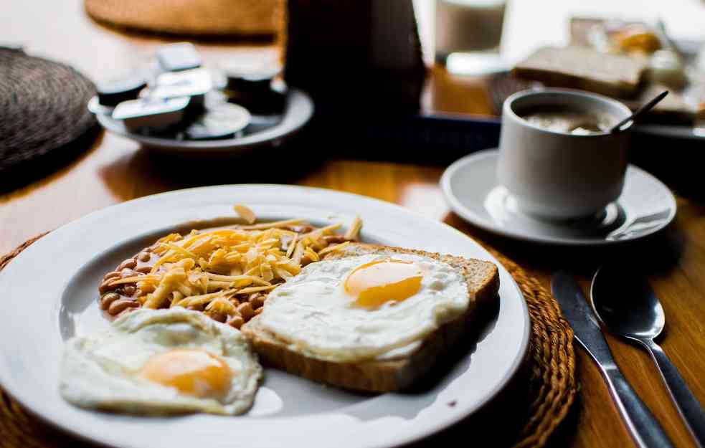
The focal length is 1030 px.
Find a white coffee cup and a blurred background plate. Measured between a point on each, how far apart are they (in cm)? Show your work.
White coffee cup: pixel (561, 156), depth ~ 62.2 cm
Blurred background plate: pixel (228, 145), depth ~ 68.6 cm
Offset across the image ~ 21.0 cm
Depth offset = 68.6 - 62.2 = 6.4 cm
Straight-line distance = sqrt(offset across the image**2 + depth offset**2) = sqrt(21.0**2 + 6.4**2) = 22.0 cm
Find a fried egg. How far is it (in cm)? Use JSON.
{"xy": [363, 305], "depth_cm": 51.9}
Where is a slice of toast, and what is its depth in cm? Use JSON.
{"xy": [392, 363], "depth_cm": 48.3}
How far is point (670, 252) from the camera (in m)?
0.651
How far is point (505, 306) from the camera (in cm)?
54.0
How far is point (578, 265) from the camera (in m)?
0.627
